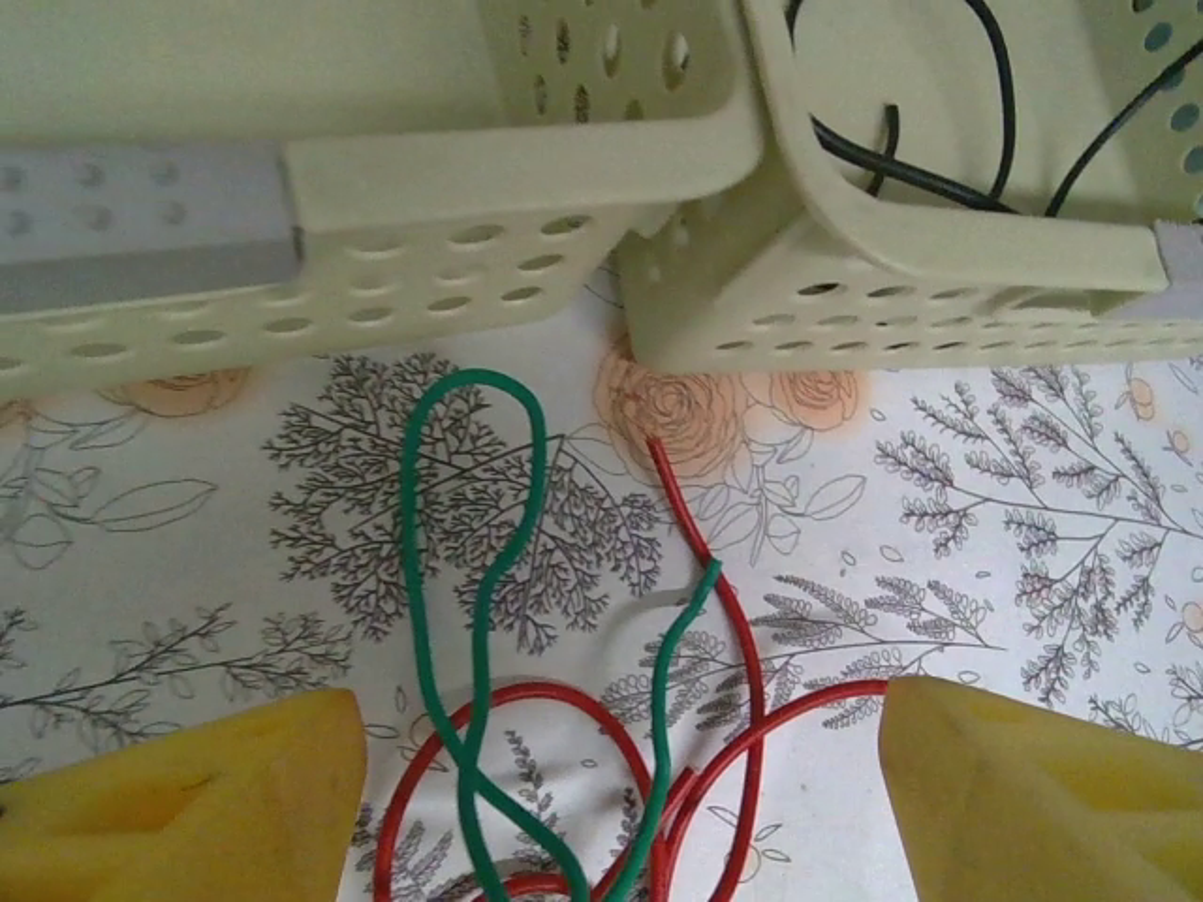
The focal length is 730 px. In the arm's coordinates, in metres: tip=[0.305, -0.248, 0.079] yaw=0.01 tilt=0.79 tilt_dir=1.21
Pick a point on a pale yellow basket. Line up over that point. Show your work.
Pale yellow basket: at (792, 271)
Going straight down, the gripper lands at: (522, 700)
Error right in the image ~ 0.028 m
Error up in the image ~ 0.066 m
Image right, in the arm's axes = (cos(yaw), sin(yaw)) = (cos(0.01), sin(0.01)) = (1.000, 0.010)
Image up, in the arm's axes = (-sin(yaw), cos(yaw)) = (-0.010, 1.000)
Move = error right * image right + error up * image up = 0.028 * (1.000, 0.010) + 0.066 * (-0.010, 1.000) = (0.027, 0.066) m
New position = tip + move = (0.305, -0.248) + (0.027, 0.066) = (0.332, -0.182) m
Distance to move = sqrt(0.027**2 + 0.066**2) = 0.071 m
Lined up to begin with (within 0.02 m)? 0.071 >= 0.02, so no
